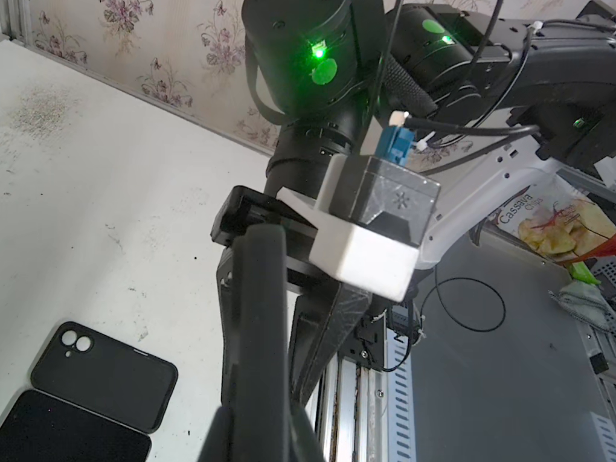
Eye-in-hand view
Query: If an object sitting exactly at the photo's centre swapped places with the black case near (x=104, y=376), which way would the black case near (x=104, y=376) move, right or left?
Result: Right
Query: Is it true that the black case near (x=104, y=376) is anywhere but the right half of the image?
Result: Yes
